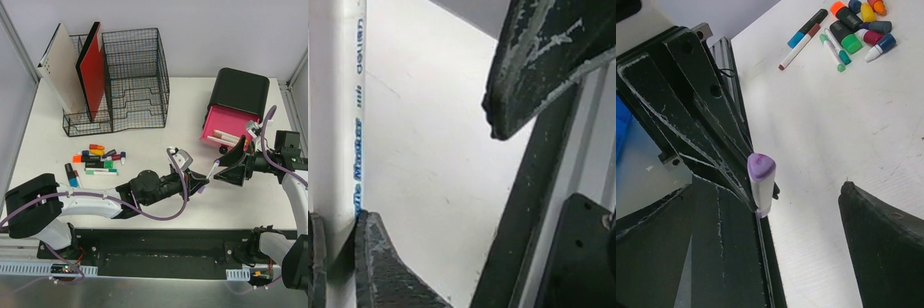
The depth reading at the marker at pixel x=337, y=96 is 12.3 centimetres.
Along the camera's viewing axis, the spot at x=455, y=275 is 38.3 centimetres out.
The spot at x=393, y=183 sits 40.4 centimetres from the camera.
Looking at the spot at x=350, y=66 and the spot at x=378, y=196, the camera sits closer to the spot at x=350, y=66.
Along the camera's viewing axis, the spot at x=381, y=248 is 11.2 centimetres out.
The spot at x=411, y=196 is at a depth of 40.5 centimetres.
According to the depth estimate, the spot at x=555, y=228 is 44.6 centimetres from the camera.
